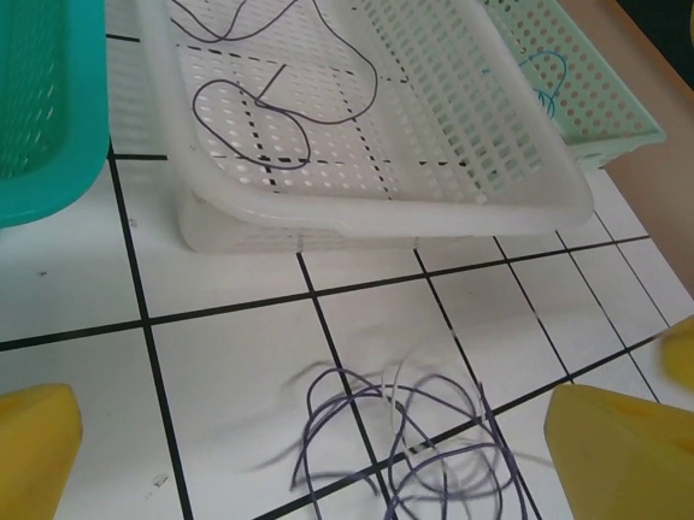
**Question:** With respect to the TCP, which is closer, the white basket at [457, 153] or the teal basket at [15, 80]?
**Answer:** the teal basket

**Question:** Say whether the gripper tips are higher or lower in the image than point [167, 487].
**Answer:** higher

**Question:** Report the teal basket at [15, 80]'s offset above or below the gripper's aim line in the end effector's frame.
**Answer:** up: 1.4 inches

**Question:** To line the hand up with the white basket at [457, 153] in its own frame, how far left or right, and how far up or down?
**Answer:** right: 4.5 inches and down: 1.4 inches

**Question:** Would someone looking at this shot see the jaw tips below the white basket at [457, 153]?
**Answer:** yes

